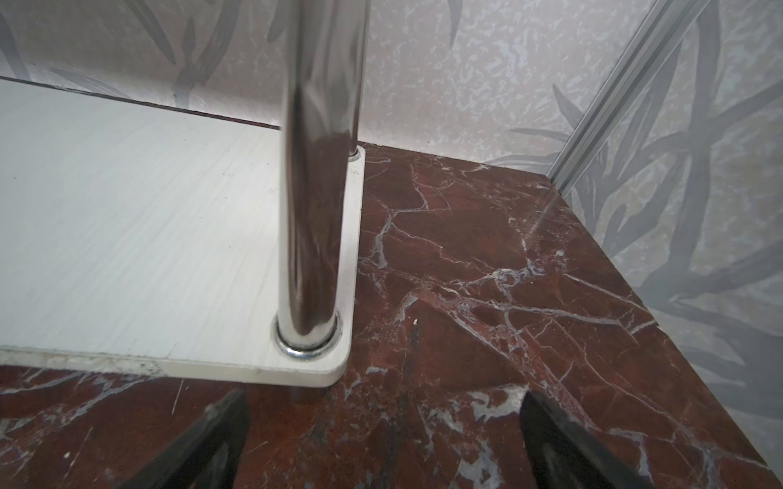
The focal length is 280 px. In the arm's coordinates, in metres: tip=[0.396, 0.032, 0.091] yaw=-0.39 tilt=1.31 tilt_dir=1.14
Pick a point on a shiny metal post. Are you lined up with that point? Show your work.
Shiny metal post: at (324, 23)
Where the gripper would land if lowered straight down: (352, 465)
Error right in the picture ≈ -0.024 m
Error up in the picture ≈ 0.022 m
Picture right, in the arm's axes = (cos(yaw), sin(yaw)) = (cos(-0.39), sin(-0.39)) = (0.925, -0.380)
Picture up, in the arm's axes = (-sin(yaw), cos(yaw)) = (0.380, 0.925)
Move = error right × picture right + error up × picture up = -0.024 × (0.925, -0.380) + 0.022 × (0.380, 0.925) = (-0.014, 0.029) m
Goal = tip + move = (0.396, 0.032) + (-0.014, 0.029) = (0.382, 0.061) m
Length of the move = √((-0.014)² + 0.029²) = 0.032 m
Lined up (within 0.02 m)? 0.032 ≥ 0.02, so no
